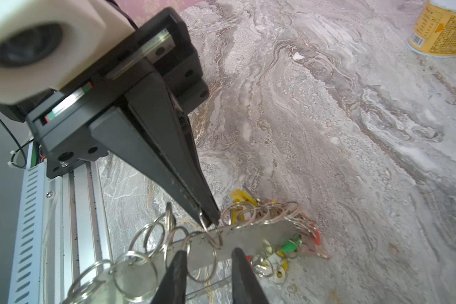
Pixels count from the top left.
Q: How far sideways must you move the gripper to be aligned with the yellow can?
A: 32.4 cm right or so.
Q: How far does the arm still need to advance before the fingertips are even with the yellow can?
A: 24.2 cm in the pointing direction.
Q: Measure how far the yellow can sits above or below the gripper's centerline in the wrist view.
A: 9.1 cm up relative to the gripper axis.
